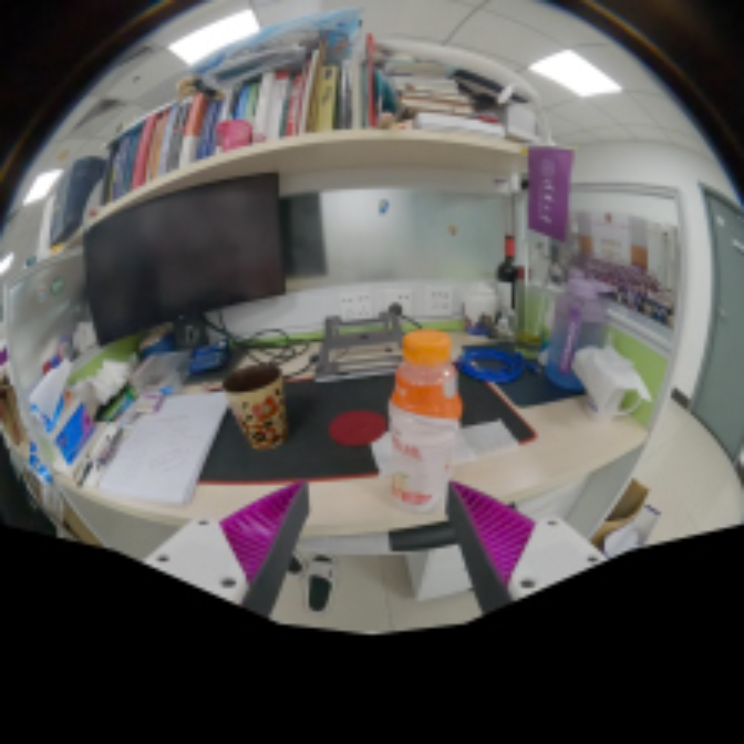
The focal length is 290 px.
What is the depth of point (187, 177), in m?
0.405
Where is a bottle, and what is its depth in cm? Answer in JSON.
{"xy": [423, 403], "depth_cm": 22.6}
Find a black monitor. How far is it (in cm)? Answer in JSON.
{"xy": [214, 247], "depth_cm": 54.7}
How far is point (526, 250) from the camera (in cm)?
72.4
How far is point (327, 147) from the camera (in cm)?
44.7
